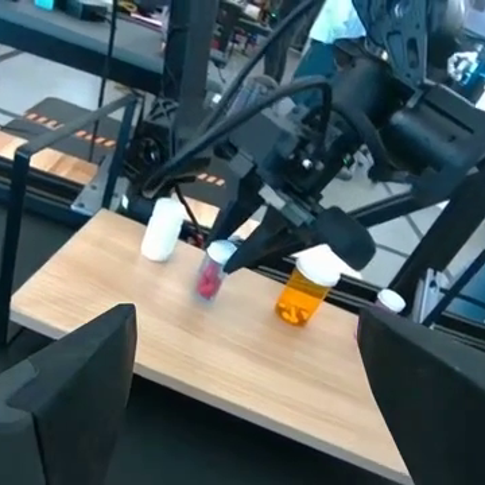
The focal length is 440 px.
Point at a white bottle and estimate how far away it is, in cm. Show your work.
Pixel: (169, 213)
Endpoints: (152, 260), (174, 199)
Span in the image = sqrt((174 - 152)**2 + (260 - 199)**2) = 65 px
True span ~ 6.7 cm
Depth = focal length * true span / span in the image = 440 * 6.7 / 65 = 45.4 cm
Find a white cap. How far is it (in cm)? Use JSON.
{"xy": [318, 263], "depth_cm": 44.2}
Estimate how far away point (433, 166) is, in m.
0.320
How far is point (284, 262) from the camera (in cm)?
57.9
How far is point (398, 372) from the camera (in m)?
0.087
